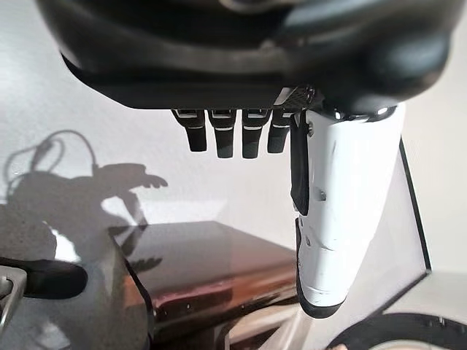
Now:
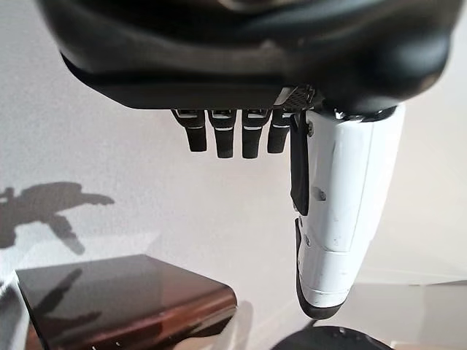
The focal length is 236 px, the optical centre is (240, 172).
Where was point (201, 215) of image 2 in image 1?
[266, 185]
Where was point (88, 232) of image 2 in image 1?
[165, 197]
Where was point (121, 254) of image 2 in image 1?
[194, 219]
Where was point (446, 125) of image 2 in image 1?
out of view
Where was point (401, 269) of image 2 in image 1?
out of view
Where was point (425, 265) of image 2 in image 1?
out of view
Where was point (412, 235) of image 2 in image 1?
out of view
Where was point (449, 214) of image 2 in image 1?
out of view
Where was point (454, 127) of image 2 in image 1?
out of view
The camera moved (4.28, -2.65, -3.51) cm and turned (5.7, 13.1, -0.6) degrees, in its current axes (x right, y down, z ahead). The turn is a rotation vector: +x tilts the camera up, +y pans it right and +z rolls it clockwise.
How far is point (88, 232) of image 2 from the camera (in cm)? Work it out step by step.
Match in image 1: (165, 197)
Lens distortion: small
Corrected for the turn = (165, 197) rotated by (-5.7, -13.1, 0.6) degrees = (97, 224)
Shift in x = 97 − 88 = 9 px, too small to triangulate
Depth ≈ 58.8 cm
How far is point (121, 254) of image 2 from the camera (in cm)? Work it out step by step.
Match in image 1: (194, 219)
Lens distortion: small
Corrected for the turn = (194, 219) rotated by (-5.7, -13.1, 0.6) degrees = (131, 248)
Shift in x = 131 − 121 = 10 px
Pixels from centre = 131 − 240 = -109 px
Depth = (focal length × move right − pixels from centre × move ahead) ÷ shift = (236 × 4.28 − (-109) × (-3.51)) ÷ 10 = (1010.08 − 382.59) ÷ 10 = 627.49 ÷ 10 = 62.7 cm
